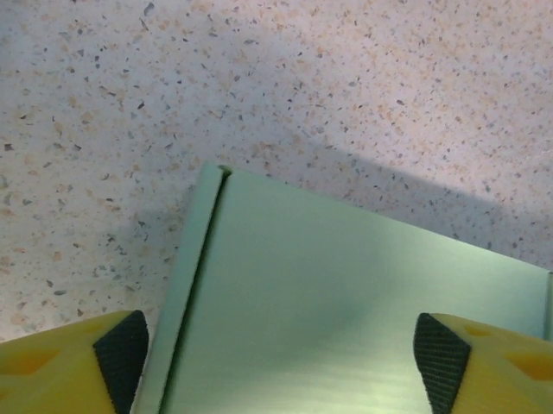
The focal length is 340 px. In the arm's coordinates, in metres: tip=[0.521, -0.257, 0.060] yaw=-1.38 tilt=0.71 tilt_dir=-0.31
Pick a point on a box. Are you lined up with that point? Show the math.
Box: at (300, 289)
Going straight down, the gripper lands at: (268, 322)
Offset right in the image ~ 0.010 m
Offset up in the image ~ 0.009 m
Image right, in the arm's axes = (cos(yaw), sin(yaw)) = (cos(-1.38), sin(-1.38)) = (0.190, -0.982)
Image up, in the arm's axes = (-sin(yaw), cos(yaw)) = (0.982, 0.190)
Move = offset right * image right + offset up * image up = 0.010 * (0.190, -0.982) + 0.009 * (0.982, 0.190) = (0.011, -0.008) m
Target = tip + move = (0.521, -0.257) + (0.011, -0.008) = (0.532, -0.265) m
Distance to move = sqrt(0.011**2 + (-0.008)**2) = 0.014 m
Lined up (within 0.02 m)? 0.014 < 0.02, so yes
